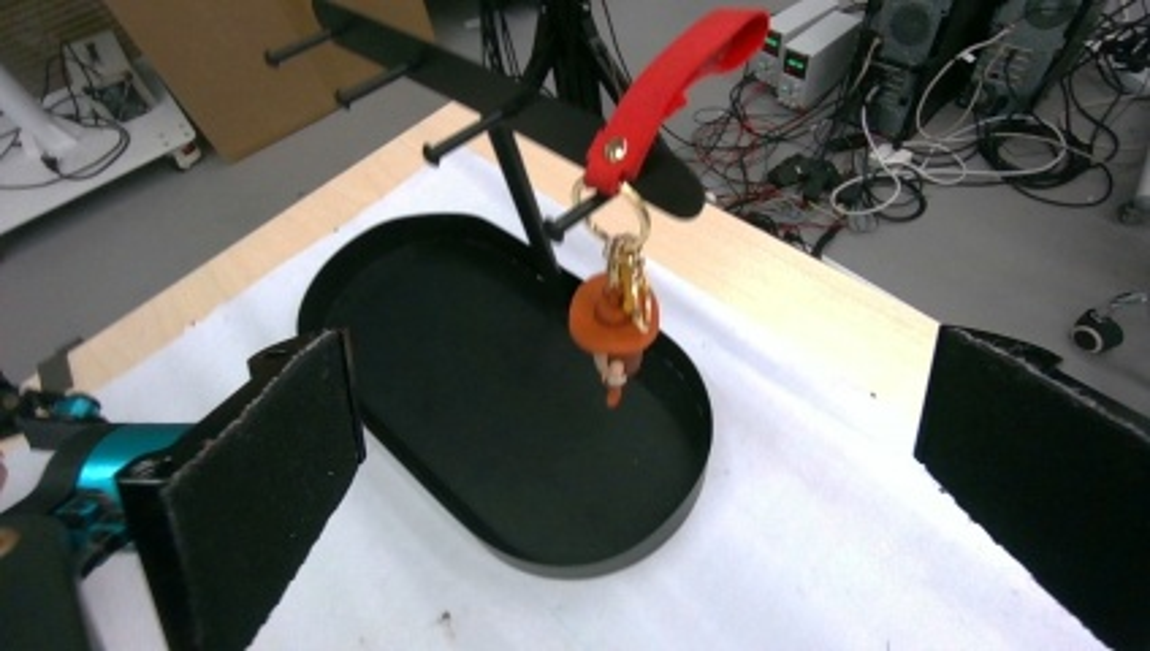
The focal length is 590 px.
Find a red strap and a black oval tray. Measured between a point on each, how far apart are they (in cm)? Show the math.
Red strap: pixel (720, 42), depth: about 20.3 cm
Black oval tray: pixel (565, 476), depth: about 32.6 cm
Difference in the image plane: about 19.0 cm
Depth difference = 32.6 - 20.3 = 12.3 cm
Distance = sqrt(difference in the image plane^2 + depth difference^2) = sqrt(19.0^2 + 12.3^2) = 22.6 cm
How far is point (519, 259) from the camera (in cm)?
42.3
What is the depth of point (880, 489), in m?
0.302
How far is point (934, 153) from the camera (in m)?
1.306
